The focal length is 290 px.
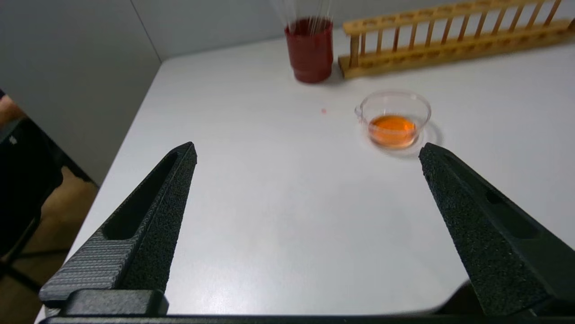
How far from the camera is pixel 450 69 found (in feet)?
1.556

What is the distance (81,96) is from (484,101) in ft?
2.987

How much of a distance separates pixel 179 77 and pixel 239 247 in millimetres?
430

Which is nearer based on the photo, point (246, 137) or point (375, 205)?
point (375, 205)

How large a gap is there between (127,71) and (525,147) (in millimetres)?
811

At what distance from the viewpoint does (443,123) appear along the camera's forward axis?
39.6cm

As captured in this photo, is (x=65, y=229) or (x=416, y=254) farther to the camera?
(x=65, y=229)

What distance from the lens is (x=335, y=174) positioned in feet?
1.205

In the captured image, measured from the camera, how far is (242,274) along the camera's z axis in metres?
0.297

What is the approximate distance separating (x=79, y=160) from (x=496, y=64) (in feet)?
3.747

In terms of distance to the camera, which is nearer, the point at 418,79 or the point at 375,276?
the point at 375,276

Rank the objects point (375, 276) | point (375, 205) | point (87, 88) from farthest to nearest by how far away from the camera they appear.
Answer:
1. point (87, 88)
2. point (375, 205)
3. point (375, 276)

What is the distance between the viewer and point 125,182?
0.421 m

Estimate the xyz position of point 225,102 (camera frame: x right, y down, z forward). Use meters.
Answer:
(-0.105, -0.101, 0.516)

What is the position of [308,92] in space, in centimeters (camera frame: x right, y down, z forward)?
(4.1, -11.5, 49.7)

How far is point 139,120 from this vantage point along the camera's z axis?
20.57 inches

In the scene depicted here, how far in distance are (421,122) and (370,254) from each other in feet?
0.688

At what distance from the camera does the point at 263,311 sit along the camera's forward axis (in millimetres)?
269

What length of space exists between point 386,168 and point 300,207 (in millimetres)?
119

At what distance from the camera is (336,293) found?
0.886ft

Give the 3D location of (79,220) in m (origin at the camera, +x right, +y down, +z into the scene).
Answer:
(-1.075, 0.318, 1.503)

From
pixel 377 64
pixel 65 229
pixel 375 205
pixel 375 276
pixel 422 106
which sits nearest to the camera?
pixel 375 276

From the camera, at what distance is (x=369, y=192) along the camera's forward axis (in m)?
0.341
